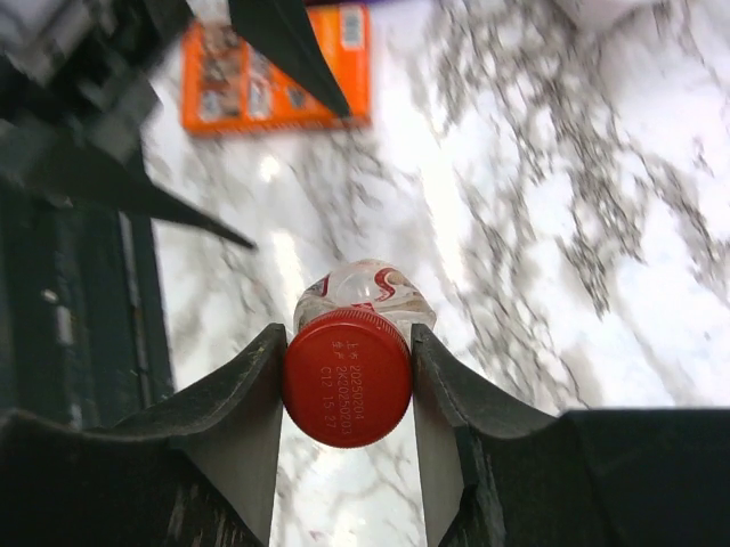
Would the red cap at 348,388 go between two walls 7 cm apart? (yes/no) yes
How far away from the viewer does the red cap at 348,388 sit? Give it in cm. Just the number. 13.0
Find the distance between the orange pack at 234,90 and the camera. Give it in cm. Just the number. 40.0
